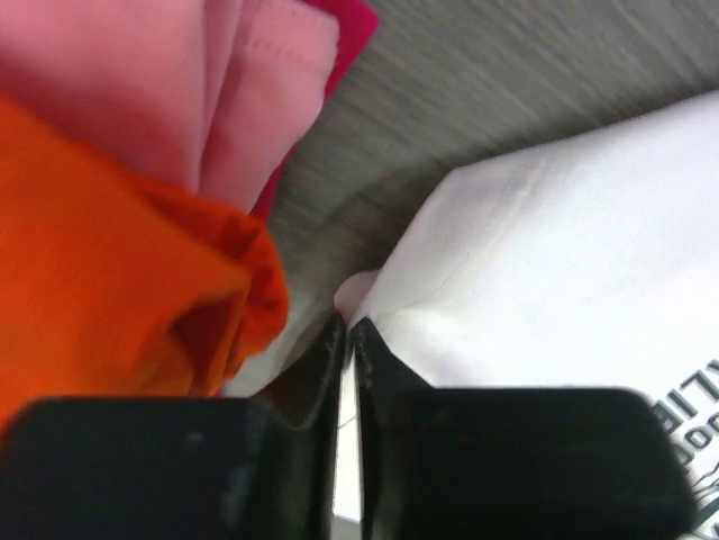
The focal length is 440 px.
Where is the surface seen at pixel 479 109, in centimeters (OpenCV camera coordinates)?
(3.8, -5.3, 14.2)

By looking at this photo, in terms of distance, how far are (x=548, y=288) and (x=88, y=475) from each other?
172 millimetres

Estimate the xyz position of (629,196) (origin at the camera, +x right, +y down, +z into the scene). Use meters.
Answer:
(0.099, -0.028, 0.160)

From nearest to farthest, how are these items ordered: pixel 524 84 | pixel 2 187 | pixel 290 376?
pixel 2 187, pixel 290 376, pixel 524 84

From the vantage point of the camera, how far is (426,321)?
0.172m

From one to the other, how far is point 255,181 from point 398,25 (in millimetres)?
64

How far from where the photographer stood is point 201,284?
0.074 m

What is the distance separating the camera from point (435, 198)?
149 millimetres

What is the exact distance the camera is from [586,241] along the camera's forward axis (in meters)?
0.166

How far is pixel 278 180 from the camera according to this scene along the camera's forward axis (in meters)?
0.142

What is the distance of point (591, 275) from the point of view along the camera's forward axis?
6.85 inches

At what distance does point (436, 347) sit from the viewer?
0.588 ft

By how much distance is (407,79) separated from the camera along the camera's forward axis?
135mm

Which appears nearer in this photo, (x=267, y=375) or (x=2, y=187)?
(x=2, y=187)

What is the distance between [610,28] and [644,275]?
0.313 feet

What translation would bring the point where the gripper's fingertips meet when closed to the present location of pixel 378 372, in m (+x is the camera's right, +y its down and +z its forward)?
(0.007, 0.003, -0.056)

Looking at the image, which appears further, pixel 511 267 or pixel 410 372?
pixel 511 267

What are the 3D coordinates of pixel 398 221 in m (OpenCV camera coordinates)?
(0.013, -0.018, 0.155)

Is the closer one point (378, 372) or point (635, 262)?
point (378, 372)

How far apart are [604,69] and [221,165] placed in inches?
4.96

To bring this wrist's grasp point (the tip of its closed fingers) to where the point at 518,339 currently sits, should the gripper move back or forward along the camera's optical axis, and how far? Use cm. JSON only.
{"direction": "forward", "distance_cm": 3.5}

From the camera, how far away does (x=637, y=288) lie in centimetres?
18.1

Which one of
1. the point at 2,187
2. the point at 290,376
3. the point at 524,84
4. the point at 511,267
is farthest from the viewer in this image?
the point at 511,267

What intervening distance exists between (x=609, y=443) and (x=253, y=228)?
2.99 inches

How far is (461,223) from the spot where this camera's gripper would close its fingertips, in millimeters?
53

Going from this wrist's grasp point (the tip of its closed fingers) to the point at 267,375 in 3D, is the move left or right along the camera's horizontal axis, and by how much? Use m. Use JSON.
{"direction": "left", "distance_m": 0.034}

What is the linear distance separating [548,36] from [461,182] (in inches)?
2.01
